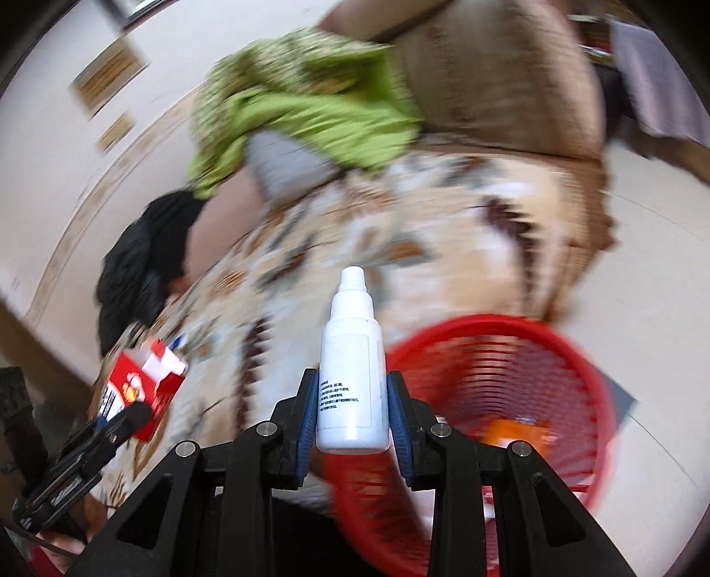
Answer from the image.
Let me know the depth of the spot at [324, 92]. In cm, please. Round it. I'd say 59 centimeters.
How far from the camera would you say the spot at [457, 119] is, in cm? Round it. About 44 centimeters from the camera.
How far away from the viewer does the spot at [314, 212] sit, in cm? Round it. Around 58 centimeters.
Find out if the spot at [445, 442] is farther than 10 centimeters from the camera no
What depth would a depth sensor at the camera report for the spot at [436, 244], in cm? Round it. Approximately 30 centimeters.
